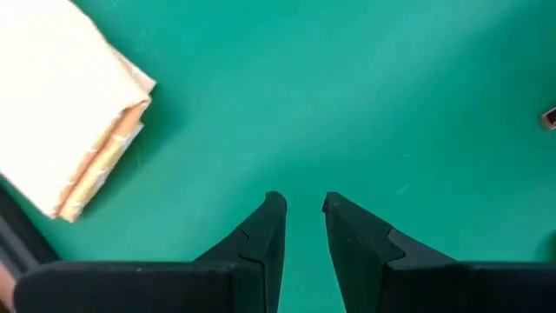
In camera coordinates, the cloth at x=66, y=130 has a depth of 0.188 m.
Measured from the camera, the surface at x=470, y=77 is 0.227 m away.
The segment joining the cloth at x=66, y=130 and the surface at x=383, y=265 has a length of 0.213 m.
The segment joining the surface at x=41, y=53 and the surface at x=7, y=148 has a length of 0.071 m.
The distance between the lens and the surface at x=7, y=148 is 0.195 m.
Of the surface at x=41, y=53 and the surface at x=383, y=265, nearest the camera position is the surface at x=383, y=265.
